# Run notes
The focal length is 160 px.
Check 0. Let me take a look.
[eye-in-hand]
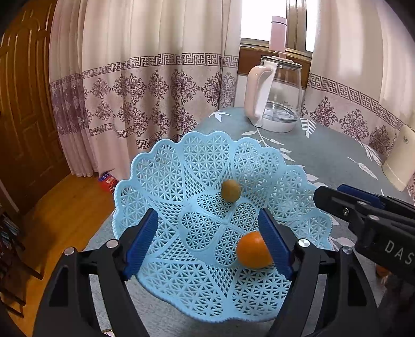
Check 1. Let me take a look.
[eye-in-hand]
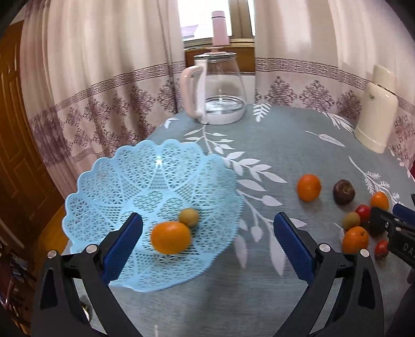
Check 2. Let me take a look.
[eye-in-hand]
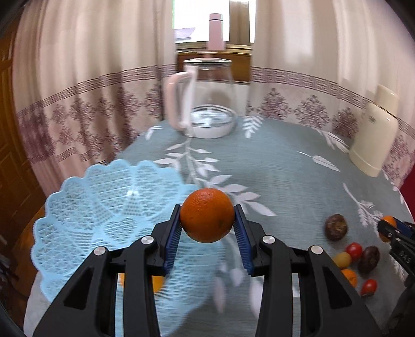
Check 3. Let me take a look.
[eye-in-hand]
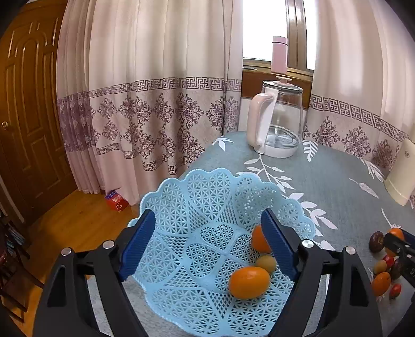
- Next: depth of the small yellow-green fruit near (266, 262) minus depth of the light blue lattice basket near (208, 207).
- approximately -7.9 cm
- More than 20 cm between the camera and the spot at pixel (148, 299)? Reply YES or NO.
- NO
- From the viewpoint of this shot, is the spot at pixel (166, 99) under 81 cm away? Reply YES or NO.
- YES
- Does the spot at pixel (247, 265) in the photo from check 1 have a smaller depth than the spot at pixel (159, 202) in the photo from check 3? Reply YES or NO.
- YES
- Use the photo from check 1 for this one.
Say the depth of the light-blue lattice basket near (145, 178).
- approximately 25.0 cm
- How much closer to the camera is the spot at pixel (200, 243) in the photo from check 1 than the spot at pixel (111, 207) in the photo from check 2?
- 3.2 cm
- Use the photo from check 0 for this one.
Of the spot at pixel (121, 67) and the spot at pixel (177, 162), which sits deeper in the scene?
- the spot at pixel (121, 67)
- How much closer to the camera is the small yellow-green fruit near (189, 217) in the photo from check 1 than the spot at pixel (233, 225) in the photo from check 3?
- 4.3 cm
